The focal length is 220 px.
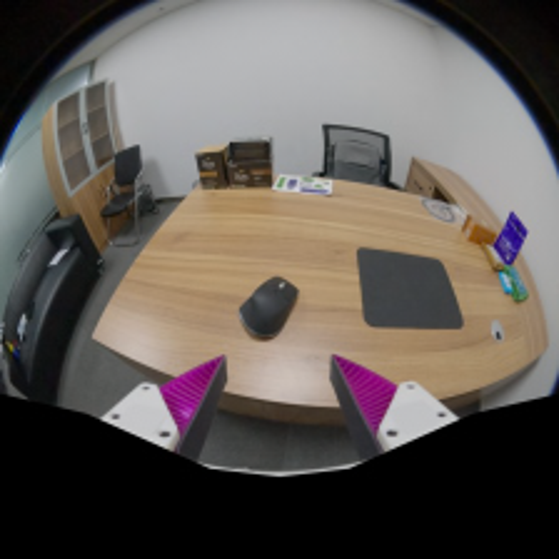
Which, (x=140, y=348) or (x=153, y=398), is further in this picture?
(x=140, y=348)

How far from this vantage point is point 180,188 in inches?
79.01

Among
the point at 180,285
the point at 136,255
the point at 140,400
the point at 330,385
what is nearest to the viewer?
the point at 140,400

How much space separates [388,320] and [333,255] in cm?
19.0

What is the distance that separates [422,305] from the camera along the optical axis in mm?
379

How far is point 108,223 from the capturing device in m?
1.607

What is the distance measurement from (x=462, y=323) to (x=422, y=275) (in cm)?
15.4

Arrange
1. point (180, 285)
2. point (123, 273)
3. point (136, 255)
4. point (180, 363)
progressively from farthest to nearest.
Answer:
1. point (136, 255)
2. point (123, 273)
3. point (180, 285)
4. point (180, 363)

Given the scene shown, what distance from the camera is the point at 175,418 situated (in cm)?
7.7

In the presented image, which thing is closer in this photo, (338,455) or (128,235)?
(338,455)

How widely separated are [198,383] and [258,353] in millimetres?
225

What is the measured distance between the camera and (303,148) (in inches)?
63.15

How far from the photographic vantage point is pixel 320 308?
387 mm

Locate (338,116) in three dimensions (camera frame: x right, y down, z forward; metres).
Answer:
(0.464, -1.292, 1.328)

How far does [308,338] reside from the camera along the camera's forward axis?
1.147ft

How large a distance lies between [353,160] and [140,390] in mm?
1246

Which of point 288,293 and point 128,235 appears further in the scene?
point 128,235

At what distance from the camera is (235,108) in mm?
1372

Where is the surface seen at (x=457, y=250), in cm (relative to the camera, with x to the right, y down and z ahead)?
(55.2, -8.6, 50.0)

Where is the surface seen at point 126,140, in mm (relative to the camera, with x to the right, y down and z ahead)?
(-1691, -1512, 1536)

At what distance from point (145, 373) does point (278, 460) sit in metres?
0.773

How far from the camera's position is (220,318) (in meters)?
0.374

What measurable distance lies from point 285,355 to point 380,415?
0.852ft
